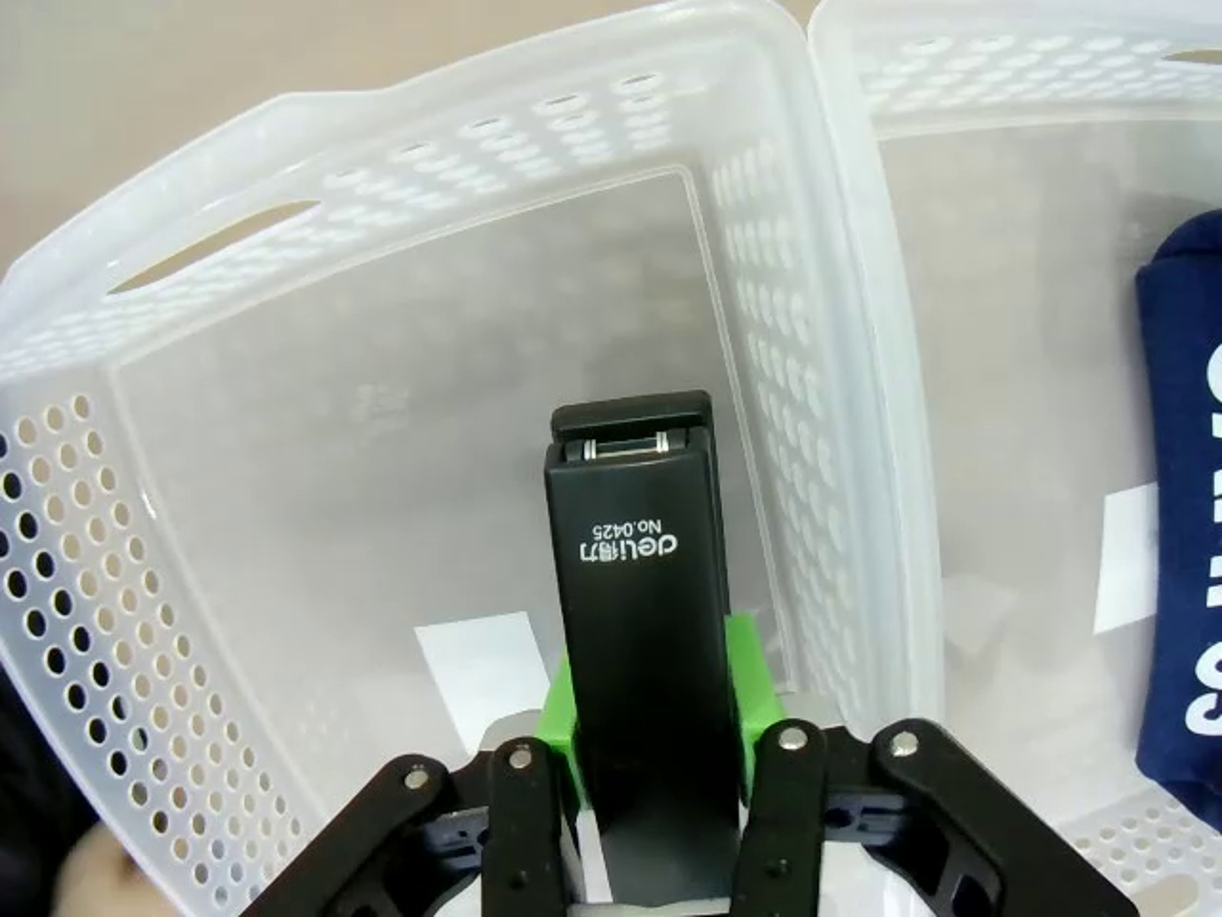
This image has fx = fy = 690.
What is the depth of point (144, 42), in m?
0.142
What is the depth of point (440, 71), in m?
0.081
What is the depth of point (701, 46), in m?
0.082
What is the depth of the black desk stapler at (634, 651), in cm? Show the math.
Real size ≈ 2.8 cm
Endpoints: (567, 657), (726, 643)
Size in pixels = √((726 − 567)² + (657 − 643)²) = 160 px
Depth = focal length × real size ÷ size in pixels = 690 × 2.8 ÷ 160 = 12.1 cm
